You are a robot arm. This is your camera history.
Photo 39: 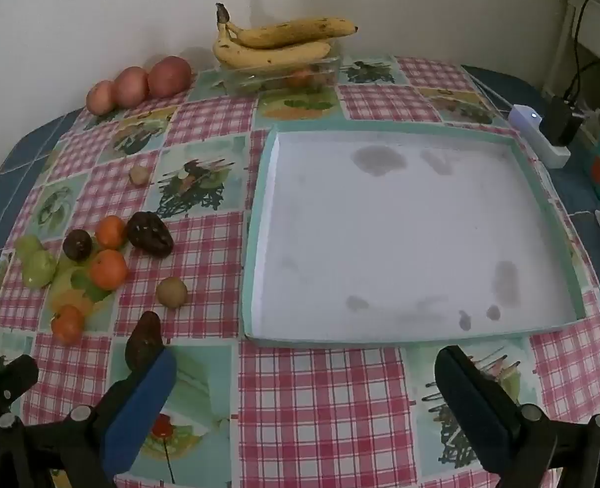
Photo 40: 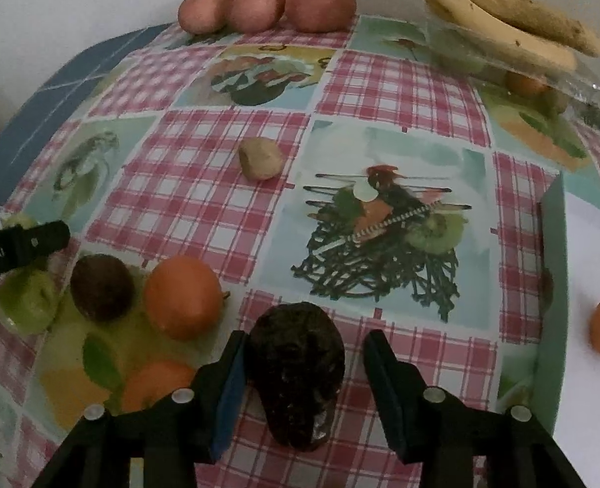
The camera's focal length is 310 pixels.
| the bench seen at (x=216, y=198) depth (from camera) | 17.0 cm |
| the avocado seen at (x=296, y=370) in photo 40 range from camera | 9.6 cm |
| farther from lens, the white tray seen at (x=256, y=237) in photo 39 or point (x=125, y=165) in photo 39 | Point (x=125, y=165) in photo 39 |
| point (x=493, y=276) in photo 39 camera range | 23.4 cm |
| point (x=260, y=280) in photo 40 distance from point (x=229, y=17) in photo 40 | 32.4 cm |
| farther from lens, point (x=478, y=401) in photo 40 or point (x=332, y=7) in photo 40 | Point (x=332, y=7) in photo 40 |
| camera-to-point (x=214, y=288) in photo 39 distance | 25.3 cm |
